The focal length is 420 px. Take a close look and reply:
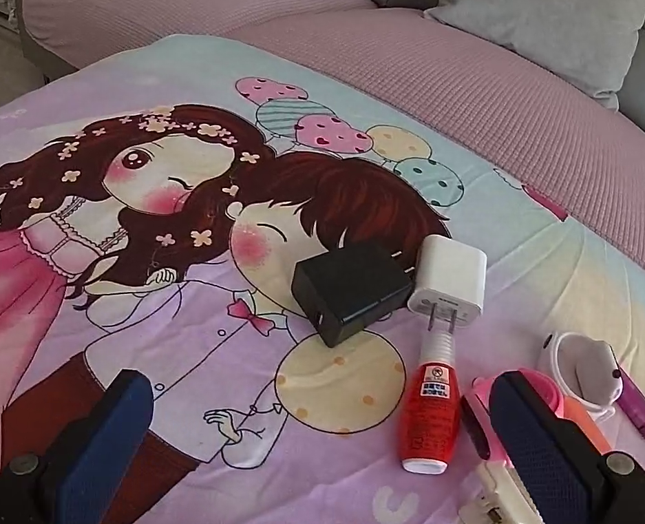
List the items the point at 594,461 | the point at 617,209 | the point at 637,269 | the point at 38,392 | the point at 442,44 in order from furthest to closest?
the point at 442,44
the point at 617,209
the point at 637,269
the point at 38,392
the point at 594,461

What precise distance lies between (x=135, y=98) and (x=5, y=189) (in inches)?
5.48

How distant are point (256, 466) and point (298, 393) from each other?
0.042 m

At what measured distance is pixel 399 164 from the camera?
32.4 cm

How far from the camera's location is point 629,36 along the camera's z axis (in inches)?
22.16

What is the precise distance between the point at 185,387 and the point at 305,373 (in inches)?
2.33

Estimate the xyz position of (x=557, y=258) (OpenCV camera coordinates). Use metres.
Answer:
(0.182, -0.002, 0.292)

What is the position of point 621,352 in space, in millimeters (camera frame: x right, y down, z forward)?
(214, 65, 243)

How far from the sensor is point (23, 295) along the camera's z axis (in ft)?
0.623

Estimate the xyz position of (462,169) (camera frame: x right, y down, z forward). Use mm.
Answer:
(120, -79, 345)

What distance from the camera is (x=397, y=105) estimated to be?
43.0 cm

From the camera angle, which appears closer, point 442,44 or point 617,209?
point 617,209

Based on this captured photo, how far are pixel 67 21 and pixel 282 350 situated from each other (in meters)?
0.917

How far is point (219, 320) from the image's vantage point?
0.700 feet

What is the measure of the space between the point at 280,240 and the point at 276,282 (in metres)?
0.029

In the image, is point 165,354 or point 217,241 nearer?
point 165,354

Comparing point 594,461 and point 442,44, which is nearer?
point 594,461

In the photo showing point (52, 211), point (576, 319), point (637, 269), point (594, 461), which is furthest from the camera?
point (637, 269)

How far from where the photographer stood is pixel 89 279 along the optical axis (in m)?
0.208

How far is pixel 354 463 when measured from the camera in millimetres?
177

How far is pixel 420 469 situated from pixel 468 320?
3.66 inches

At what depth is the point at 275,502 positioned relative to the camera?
0.520ft

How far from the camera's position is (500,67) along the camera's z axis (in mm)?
569
